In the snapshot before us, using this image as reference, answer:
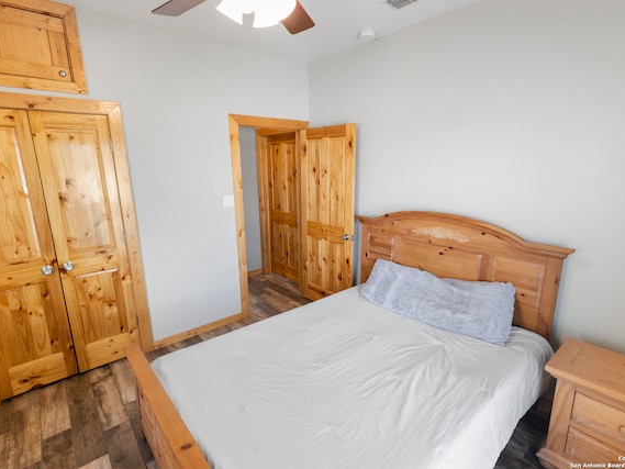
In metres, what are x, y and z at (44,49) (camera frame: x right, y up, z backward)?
(-1.83, 1.26, -2.11)

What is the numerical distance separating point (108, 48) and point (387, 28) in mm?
2180

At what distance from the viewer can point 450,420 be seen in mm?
1327

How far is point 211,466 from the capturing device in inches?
46.1

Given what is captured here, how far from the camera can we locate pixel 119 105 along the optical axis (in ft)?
7.87

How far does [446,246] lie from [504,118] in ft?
3.21

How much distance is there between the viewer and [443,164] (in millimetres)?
2464

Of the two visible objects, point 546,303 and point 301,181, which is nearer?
point 546,303

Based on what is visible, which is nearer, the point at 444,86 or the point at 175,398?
the point at 175,398

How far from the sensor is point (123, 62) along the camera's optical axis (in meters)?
2.39

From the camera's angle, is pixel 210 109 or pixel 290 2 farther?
pixel 210 109

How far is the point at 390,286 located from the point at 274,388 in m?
1.29

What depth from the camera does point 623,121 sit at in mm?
1677

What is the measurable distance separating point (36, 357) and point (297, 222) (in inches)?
112

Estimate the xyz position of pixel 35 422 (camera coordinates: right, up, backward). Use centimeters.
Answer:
(-183, -124, -204)

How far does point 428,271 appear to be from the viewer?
251cm

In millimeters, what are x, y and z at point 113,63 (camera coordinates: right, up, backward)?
(-1512, 1306, -2353)

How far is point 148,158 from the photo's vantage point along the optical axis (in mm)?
2595

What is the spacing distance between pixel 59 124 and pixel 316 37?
214 centimetres

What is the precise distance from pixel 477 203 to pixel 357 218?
1.09 meters

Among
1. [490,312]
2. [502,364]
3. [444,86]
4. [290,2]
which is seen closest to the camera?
[290,2]

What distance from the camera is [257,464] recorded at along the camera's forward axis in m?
1.14

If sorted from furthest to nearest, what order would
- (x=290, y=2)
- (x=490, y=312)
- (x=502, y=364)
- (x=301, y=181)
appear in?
(x=301, y=181) → (x=490, y=312) → (x=502, y=364) → (x=290, y=2)
